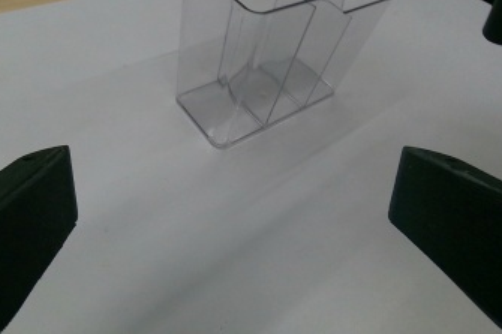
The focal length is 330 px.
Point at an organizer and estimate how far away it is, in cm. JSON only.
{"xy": [273, 38], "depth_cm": 16.2}
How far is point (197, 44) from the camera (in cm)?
19.3
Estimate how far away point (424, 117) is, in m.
0.274
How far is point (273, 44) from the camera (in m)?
0.166
